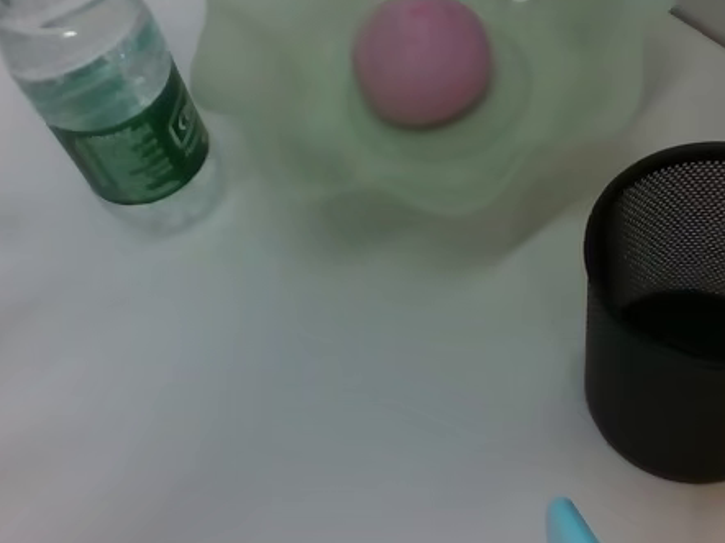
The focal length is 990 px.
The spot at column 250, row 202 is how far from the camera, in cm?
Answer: Around 47.9 cm.
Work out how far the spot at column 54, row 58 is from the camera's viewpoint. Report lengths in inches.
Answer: Around 15.0 in.
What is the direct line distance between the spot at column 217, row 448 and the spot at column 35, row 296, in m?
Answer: Around 0.125 m.
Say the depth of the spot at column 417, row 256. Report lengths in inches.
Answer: Around 17.6 in.
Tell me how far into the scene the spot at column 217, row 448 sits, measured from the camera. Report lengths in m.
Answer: Around 0.415 m.
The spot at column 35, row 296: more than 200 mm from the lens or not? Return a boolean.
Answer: True
